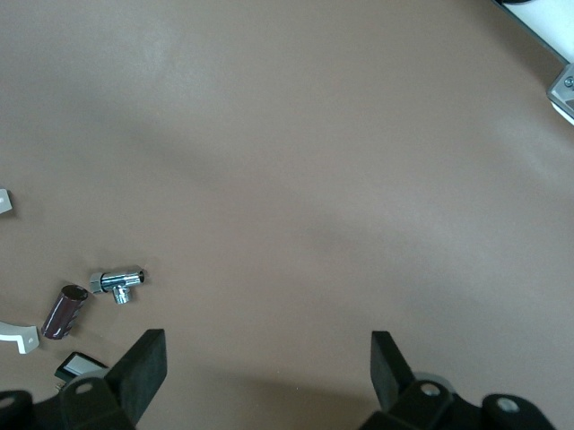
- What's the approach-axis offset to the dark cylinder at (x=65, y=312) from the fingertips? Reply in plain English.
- Measured along the approach axis, the fingertips are short of the dark cylinder at (x=65, y=312) by 240 millimetres.
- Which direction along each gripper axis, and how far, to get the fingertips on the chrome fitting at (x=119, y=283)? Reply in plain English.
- The hand-frame displacement from the fingertips to the chrome fitting at (x=119, y=283) is 192 millimetres left, 36 millimetres down and 243 millimetres forward.
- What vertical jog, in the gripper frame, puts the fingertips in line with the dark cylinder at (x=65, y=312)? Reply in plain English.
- The up/down offset of the dark cylinder at (x=65, y=312) from the tool axis, in the gripper's frame, is 70 millimetres down.
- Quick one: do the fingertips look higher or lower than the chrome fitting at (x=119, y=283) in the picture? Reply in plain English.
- In the picture, the fingertips appear lower than the chrome fitting at (x=119, y=283).
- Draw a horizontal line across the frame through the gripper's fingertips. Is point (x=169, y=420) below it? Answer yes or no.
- Yes.
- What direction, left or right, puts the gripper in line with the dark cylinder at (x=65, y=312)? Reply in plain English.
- Relative to the end effector, the dark cylinder at (x=65, y=312) falls on the left.
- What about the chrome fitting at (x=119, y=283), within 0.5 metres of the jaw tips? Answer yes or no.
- Yes
